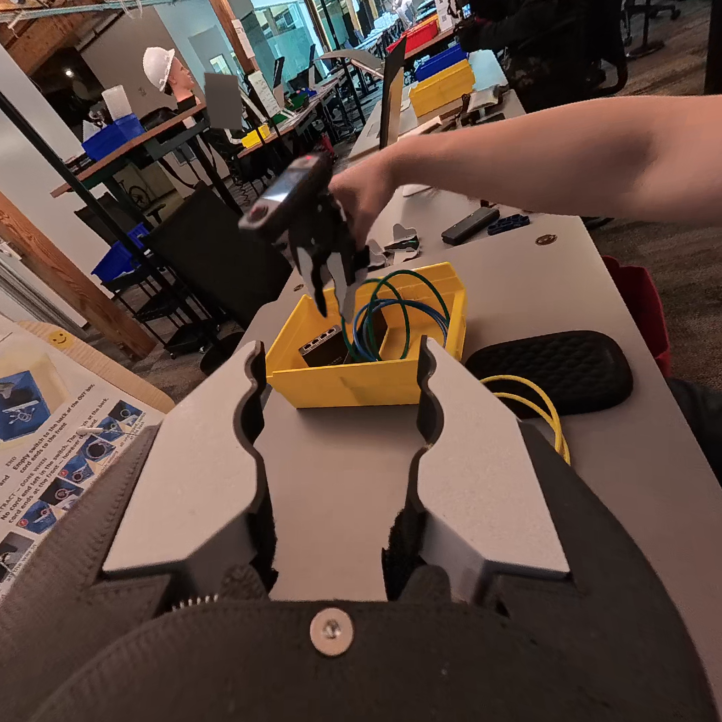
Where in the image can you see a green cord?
(405, 271)

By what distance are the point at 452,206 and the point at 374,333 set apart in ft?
1.96

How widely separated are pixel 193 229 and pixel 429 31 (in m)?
3.47

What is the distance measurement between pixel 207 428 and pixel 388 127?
1203 millimetres

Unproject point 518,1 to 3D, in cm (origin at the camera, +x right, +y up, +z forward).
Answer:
(63.8, 146.6, 159.9)

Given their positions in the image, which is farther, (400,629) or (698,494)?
(698,494)

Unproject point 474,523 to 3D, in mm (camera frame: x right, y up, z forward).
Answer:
(21, -30, 68)

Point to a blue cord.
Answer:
(400,303)

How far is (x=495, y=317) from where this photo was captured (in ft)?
2.00

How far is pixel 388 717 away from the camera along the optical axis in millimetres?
41

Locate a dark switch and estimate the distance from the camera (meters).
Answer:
(323,348), 0.640 meters

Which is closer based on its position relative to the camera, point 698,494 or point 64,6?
point 698,494

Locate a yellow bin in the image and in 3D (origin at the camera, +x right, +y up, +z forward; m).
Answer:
(356,384), at (-0.007, -0.034, 0.527)

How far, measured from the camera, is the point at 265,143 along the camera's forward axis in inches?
149.65

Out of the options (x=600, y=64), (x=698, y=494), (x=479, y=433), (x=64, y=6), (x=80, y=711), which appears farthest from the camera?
(x=64, y=6)

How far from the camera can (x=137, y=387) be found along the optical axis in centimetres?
49.6

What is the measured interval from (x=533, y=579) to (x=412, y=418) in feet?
1.53

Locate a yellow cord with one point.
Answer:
[555, 422]

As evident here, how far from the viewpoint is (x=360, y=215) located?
0.43 metres

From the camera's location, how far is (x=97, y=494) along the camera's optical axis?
71mm

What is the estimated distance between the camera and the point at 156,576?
0.06m

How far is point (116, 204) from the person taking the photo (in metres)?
3.30
